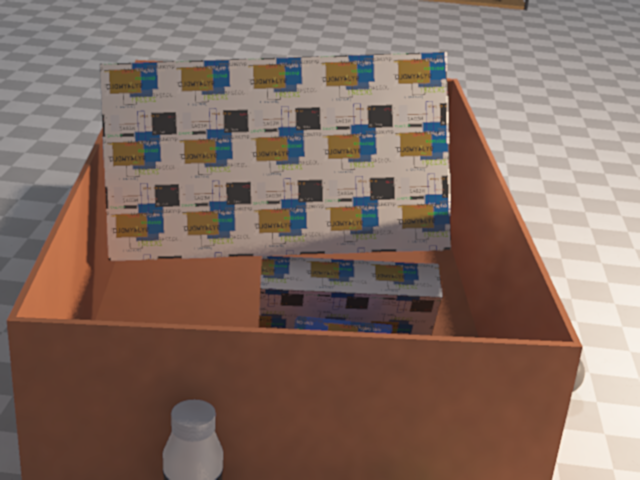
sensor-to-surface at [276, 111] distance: 89.3 centimetres
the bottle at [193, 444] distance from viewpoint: 66.5 centimetres
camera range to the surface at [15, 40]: 179.8 centimetres
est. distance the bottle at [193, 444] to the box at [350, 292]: 26.7 centimetres
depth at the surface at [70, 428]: 70.4 centimetres
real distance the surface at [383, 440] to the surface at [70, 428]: 22.9 centimetres
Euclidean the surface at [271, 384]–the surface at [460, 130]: 55.1 centimetres
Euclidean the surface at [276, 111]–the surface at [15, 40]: 107.6 centimetres
